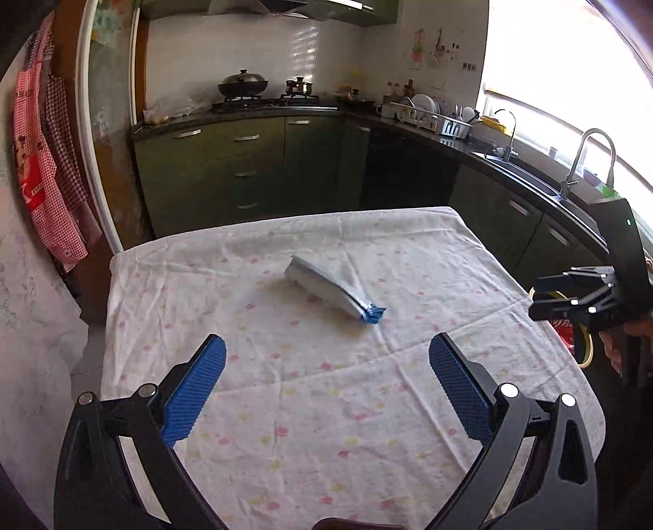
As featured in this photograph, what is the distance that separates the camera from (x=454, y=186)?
899 millimetres

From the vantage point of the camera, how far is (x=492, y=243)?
2.668 ft

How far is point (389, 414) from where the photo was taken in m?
0.190

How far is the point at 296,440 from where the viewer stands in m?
0.167

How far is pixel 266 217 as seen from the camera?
5.257 ft

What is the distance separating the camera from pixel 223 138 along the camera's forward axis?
1.140 m

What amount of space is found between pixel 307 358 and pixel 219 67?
187.3 centimetres

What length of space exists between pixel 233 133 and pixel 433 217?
1.184m

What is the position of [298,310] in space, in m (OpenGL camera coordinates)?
(-0.028, -0.045, -0.272)

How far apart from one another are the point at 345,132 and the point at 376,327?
148.8cm

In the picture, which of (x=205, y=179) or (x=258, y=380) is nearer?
(x=258, y=380)

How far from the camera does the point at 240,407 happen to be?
18.3cm

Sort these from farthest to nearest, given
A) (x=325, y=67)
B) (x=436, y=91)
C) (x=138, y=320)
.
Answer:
(x=325, y=67) → (x=436, y=91) → (x=138, y=320)

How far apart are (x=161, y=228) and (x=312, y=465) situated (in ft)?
5.016

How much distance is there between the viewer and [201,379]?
3.35 inches

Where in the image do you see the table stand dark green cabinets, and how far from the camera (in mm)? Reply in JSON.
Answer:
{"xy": [229, 163], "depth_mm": 1248}

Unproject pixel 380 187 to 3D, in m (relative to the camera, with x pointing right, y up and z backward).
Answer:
(0.310, 0.453, -1.316)

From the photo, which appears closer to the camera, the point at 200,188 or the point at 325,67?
the point at 200,188
